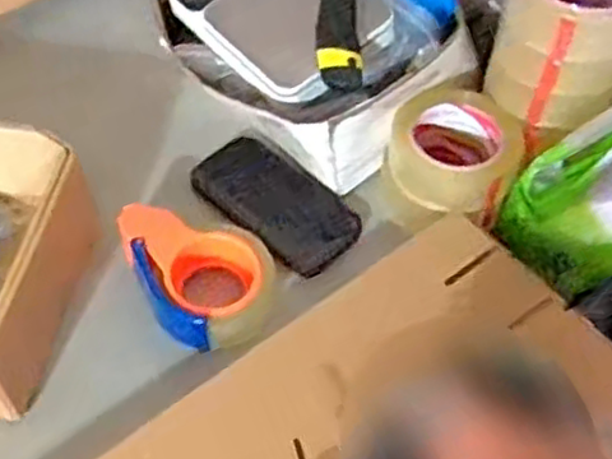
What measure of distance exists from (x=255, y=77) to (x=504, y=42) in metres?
0.227

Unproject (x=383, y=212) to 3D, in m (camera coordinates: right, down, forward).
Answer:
(0.070, -0.017, 0.789)

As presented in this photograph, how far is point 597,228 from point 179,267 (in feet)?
1.366

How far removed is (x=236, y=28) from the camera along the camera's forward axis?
2.675 feet

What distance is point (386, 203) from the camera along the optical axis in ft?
2.586

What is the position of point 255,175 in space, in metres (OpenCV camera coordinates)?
(-0.050, -0.054, 0.813)

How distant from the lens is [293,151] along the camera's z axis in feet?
2.598

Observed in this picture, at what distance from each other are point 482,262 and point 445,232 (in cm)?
4.2

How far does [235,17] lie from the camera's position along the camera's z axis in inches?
32.34

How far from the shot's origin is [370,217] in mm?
789

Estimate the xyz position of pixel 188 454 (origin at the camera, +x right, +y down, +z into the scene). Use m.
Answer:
(-0.087, 0.163, 0.619)

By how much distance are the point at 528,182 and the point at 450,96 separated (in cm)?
13.4

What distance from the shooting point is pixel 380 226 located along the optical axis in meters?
0.788

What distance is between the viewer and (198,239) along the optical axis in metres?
0.712

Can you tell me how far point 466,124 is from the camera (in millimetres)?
778

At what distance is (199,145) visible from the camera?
0.825 meters
